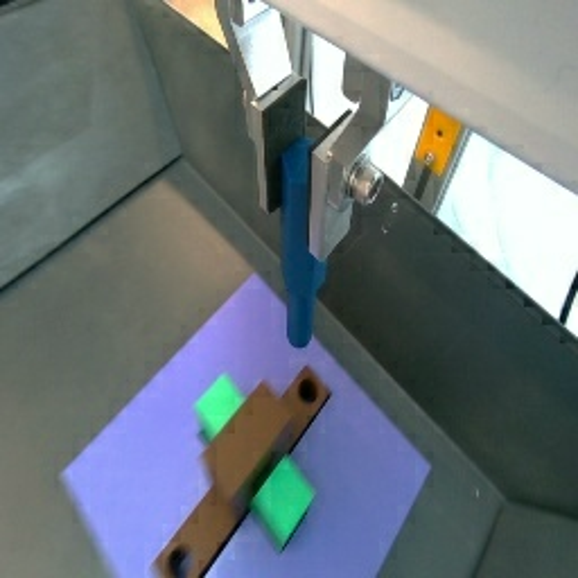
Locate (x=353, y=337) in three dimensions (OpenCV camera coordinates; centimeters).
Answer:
(8.6, 4.5, 43.1)

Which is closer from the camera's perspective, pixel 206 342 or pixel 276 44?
pixel 276 44

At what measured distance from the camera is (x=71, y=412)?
0.37 meters

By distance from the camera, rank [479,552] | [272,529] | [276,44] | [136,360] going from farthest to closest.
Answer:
[136,360] → [479,552] → [272,529] → [276,44]

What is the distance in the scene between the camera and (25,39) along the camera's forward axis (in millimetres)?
433

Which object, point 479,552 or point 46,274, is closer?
point 479,552

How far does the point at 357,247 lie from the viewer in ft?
1.27

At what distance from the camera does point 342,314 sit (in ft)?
1.42

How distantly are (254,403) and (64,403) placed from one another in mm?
249

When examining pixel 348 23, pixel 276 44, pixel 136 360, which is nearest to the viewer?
pixel 348 23

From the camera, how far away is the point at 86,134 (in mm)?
471

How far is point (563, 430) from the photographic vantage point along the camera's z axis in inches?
11.90

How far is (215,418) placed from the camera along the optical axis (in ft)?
0.89

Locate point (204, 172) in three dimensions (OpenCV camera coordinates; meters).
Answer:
(-0.116, -0.129, 0.521)

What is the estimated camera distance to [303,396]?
0.34 meters

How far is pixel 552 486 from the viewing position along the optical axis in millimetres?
325

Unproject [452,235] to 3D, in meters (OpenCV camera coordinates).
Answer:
(0.153, -0.036, 0.316)

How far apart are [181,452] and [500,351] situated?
0.29m

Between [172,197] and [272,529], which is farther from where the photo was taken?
[172,197]

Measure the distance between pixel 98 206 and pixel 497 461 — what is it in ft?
1.76

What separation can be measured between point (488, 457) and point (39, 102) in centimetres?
60.9

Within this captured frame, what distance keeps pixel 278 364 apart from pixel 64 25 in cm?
43.2

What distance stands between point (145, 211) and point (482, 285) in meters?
0.42
